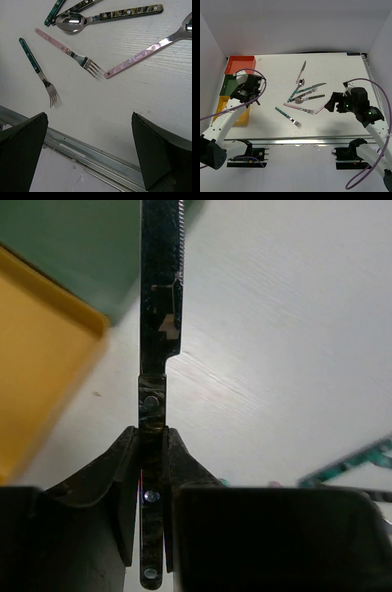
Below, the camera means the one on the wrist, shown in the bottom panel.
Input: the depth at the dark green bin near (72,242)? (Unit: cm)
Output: 31.4 cm
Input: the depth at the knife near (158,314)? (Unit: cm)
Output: 12.2 cm
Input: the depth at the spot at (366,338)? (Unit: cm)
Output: 38.1 cm
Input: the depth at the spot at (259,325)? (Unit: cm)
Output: 35.5 cm
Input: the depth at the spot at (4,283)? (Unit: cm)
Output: 29.9 cm
